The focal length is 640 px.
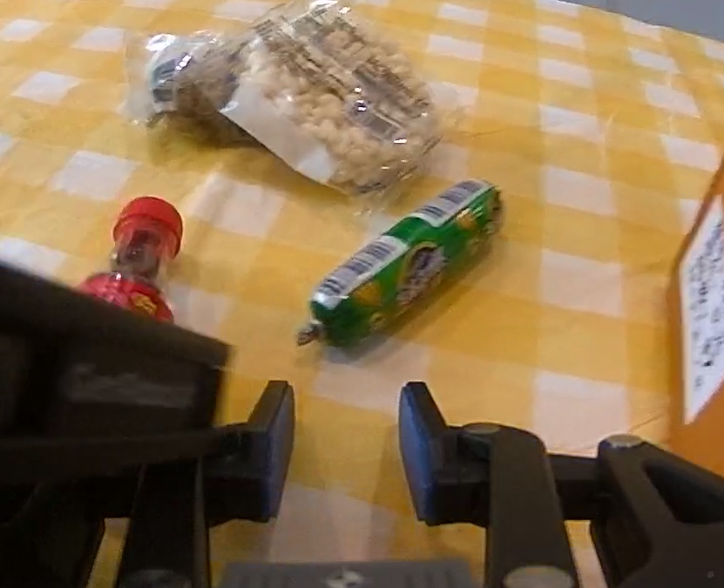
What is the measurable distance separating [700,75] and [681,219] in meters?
0.171

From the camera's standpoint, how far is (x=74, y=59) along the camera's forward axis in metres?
0.302

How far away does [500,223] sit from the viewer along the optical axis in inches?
8.72

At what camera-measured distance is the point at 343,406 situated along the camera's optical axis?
180mm

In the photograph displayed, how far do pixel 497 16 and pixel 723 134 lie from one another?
0.523ft

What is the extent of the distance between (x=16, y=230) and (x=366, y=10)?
0.245 m

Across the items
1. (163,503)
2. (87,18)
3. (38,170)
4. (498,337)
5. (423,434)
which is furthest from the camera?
(87,18)

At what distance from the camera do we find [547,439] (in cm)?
17.7

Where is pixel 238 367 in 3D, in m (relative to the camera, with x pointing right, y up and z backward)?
(-0.035, -0.021, -0.185)

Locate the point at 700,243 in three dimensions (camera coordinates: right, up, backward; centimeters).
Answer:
(11.1, 1.5, -19.5)

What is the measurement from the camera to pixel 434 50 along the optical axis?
33.5 cm

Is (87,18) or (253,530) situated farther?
(87,18)

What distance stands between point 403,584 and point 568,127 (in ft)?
0.898

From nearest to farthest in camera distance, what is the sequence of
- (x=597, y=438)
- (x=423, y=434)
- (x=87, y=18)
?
(x=423, y=434), (x=597, y=438), (x=87, y=18)

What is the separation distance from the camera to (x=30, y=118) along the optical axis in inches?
10.31

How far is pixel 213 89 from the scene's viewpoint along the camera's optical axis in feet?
0.755

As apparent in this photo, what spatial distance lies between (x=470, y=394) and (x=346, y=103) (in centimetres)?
11.2

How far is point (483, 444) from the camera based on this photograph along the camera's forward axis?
0.331 ft

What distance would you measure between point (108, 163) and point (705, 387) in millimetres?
226

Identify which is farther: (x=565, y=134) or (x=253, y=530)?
(x=565, y=134)

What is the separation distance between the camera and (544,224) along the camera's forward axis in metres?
0.242

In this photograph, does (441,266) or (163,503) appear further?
(441,266)

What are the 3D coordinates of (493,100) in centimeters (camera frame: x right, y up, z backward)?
(6.4, 9.3, -30.3)
